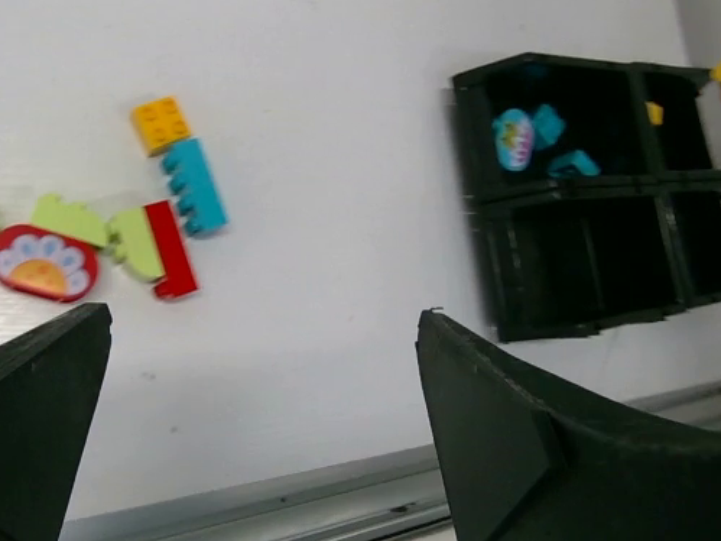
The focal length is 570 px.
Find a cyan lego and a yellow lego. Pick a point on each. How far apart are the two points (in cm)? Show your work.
Cyan lego: pixel (185, 164), depth ≈ 38.5 cm
Yellow lego: pixel (159, 122), depth ≈ 39.4 cm
Offset across the image ≈ 3.7 cm
Depth offset = 39.4 − 38.5 = 0.9 cm
Total distance = √(offset across the image² + depth offset²) = √(3.7² + 0.9²) = 3.8 cm
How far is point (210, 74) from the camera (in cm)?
43.7
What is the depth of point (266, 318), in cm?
42.5
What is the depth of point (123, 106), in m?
0.405
